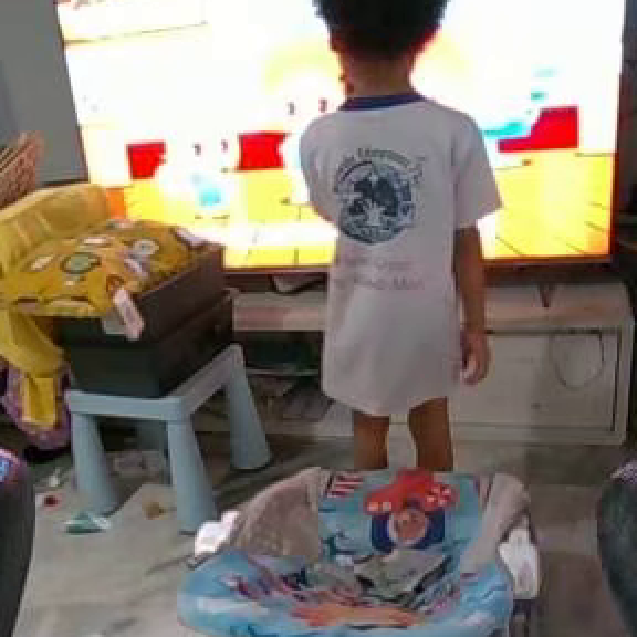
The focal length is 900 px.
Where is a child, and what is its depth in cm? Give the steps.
Position in the image: (397, 171)
Edges: (313, 202), (494, 185)
Size in pixels = √((494 − 313)² + (202 − 185)²) = 182 px
Actual size ≈ 25.1 cm
Distance = focal length × actual size ÷ size in pixels = 900 × 25.1 ÷ 182 = 124.1 cm
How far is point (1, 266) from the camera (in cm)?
159.5
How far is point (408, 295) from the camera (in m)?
1.28
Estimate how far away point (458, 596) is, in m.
1.02
